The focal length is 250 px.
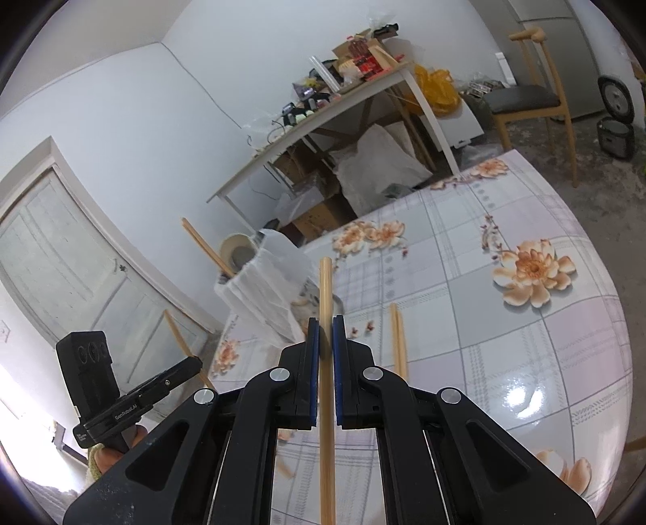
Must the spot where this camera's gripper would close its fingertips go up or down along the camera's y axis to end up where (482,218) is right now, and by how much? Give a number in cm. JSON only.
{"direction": "up", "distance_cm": 10.8}

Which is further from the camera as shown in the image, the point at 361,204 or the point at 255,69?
the point at 255,69

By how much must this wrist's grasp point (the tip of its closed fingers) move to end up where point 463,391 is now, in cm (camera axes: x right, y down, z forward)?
(12.7, 8.4, 6.2)

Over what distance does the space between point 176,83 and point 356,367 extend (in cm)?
277.8

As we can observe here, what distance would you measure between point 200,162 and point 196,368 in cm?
203.4

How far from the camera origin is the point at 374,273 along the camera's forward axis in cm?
39.4

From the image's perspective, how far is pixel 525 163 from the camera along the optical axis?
34.0 centimetres

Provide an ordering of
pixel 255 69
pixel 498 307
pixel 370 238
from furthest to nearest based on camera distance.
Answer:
pixel 255 69, pixel 370 238, pixel 498 307

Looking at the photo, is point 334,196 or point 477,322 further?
point 334,196

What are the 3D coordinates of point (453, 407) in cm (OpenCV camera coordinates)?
(3.6, 4.2, 5.8)

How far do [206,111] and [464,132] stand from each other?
2.25m

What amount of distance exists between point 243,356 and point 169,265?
1300 mm

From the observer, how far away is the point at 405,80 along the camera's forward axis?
63.9cm

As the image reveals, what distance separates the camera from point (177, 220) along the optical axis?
4.884ft

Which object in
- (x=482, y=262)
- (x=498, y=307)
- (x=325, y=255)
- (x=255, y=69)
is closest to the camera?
(x=498, y=307)

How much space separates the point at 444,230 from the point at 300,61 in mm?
2094

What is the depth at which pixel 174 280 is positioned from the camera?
1401mm

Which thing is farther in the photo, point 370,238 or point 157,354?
point 157,354

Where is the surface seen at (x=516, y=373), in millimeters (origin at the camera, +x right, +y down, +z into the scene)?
(173, 100, 166)

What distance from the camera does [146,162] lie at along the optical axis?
1.32 metres

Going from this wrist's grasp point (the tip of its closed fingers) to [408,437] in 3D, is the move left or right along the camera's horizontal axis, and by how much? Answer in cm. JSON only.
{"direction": "right", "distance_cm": 1.9}

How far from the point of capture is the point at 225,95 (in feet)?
6.21

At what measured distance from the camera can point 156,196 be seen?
1.37m

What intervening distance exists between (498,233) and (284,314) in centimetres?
30.6

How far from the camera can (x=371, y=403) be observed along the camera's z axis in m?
0.07

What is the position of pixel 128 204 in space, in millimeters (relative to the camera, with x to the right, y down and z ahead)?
(-1317, -399, 1191)

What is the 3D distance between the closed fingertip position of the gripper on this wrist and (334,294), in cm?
28.5
